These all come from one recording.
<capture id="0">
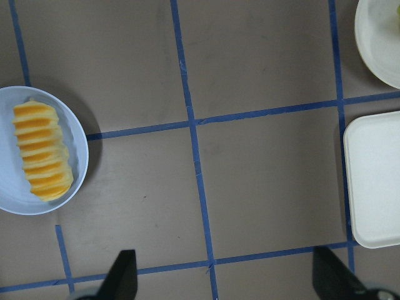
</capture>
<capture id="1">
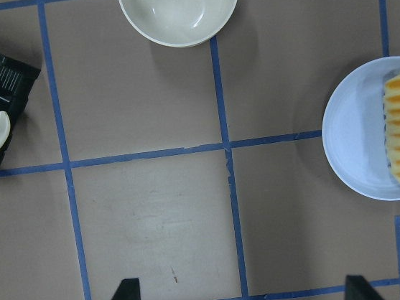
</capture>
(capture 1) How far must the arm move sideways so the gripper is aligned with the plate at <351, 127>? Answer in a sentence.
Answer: The off-center distance of the plate at <351, 127> from the gripper centerline is 18.5cm to the right.
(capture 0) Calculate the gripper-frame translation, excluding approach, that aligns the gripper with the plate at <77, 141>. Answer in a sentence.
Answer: The horizontal and vertical correction to target the plate at <77, 141> is 21.1cm to the left and 3.7cm up.
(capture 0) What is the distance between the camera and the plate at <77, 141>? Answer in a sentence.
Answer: The picture puts the plate at <77, 141> at a depth of 46.5cm.
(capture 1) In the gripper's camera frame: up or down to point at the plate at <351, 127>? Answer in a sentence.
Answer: As shown by the wrist cam, the gripper reaches the plate at <351, 127> in aim by moving up.
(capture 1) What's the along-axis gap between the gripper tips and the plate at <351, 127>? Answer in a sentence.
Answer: Ignoring sideways offset, the plate at <351, 127> is ahead of the fingertips along the approach axis by 33.6cm.
